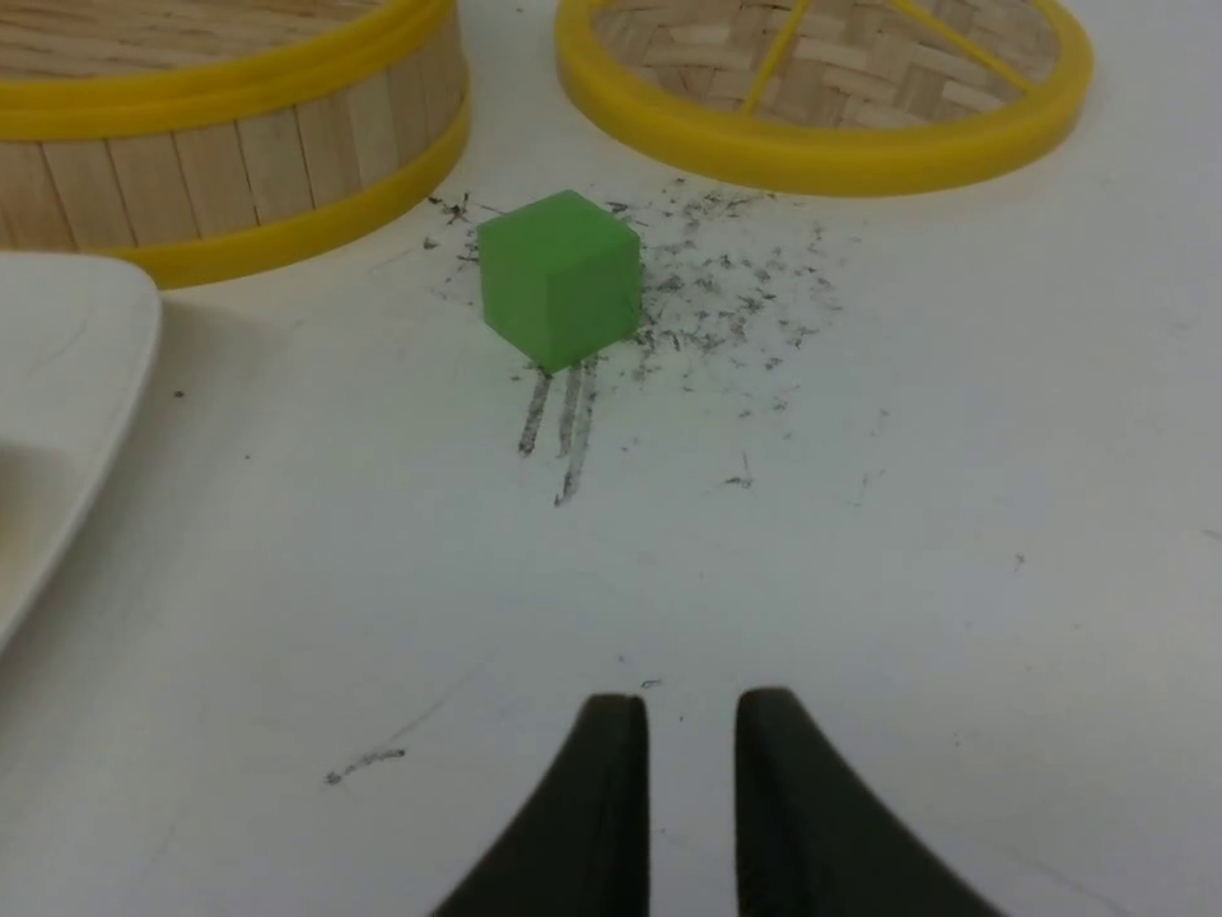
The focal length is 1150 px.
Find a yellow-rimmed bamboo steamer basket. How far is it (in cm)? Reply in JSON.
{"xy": [190, 138], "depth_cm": 33.2}
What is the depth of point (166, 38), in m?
0.428
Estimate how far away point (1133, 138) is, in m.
0.454
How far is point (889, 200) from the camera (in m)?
0.415
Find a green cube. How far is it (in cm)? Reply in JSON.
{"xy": [558, 250], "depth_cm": 32.1}
